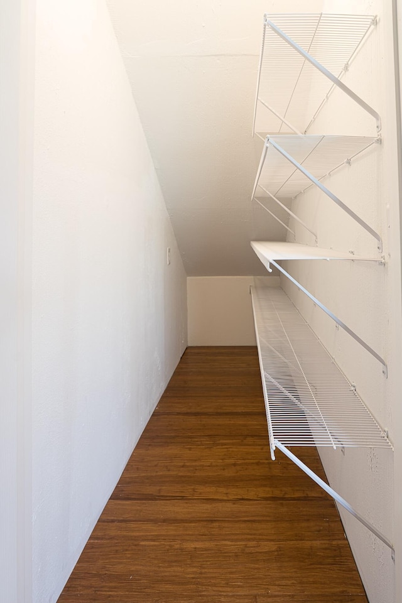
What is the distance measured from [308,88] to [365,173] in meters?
0.85

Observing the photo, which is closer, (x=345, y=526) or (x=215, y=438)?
(x=345, y=526)

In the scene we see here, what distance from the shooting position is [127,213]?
2.02 meters

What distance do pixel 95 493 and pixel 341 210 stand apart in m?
1.32

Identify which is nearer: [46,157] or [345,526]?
[46,157]

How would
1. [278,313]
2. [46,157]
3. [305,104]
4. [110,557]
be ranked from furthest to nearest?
1. [278,313]
2. [305,104]
3. [110,557]
4. [46,157]

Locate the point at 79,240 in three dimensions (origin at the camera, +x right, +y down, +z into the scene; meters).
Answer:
(-0.39, -0.19, 1.37)

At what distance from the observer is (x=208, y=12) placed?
1853 mm

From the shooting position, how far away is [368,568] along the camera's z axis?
1142 mm

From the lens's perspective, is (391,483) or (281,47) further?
(281,47)

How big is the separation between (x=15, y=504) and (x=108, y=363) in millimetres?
762

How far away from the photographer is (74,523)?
1.31 metres

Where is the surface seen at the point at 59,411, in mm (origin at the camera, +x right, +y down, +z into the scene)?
(-396, 306, 1199)

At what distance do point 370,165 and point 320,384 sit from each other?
2.33 feet

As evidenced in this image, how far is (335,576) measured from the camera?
123 cm

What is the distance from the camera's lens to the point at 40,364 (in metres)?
1.09

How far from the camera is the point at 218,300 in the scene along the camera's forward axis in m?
4.58

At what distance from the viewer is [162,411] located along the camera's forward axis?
8.68 ft

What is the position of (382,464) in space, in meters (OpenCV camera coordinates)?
(0.44, 0.39, 1.03)

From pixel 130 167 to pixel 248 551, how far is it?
1701mm

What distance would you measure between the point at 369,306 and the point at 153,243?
174 cm

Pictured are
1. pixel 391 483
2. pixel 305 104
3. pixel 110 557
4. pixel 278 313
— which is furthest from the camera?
pixel 278 313

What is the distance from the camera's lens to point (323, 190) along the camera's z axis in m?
1.08
